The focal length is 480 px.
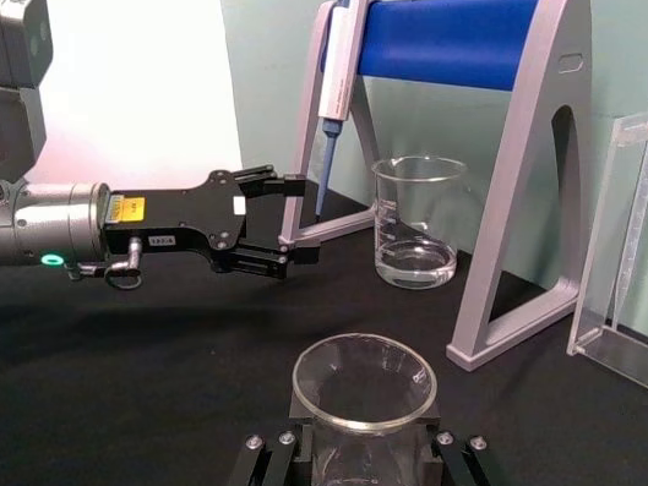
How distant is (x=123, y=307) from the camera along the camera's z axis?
1.563 feet

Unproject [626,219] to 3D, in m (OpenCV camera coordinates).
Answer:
(0.221, -0.017, 0.343)

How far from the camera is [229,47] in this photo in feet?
3.17

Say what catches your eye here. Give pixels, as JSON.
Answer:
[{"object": "flask", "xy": [364, 386]}]

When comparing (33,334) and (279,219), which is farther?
(279,219)

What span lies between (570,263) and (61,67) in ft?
2.84

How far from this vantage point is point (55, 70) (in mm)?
851

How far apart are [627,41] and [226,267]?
1.134 feet

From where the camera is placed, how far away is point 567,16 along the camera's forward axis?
0.984 feet

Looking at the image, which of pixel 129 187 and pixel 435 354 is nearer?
pixel 435 354

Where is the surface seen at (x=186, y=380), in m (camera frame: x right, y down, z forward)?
(-0.106, 0.106, 0.374)

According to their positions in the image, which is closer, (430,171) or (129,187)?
(430,171)

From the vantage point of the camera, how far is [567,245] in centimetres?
42.1

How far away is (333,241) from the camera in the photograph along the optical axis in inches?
23.71

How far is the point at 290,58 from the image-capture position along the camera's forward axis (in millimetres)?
781

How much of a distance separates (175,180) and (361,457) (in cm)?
95.9

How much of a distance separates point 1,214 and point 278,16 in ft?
1.96

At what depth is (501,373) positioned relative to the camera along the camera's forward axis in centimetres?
36.4
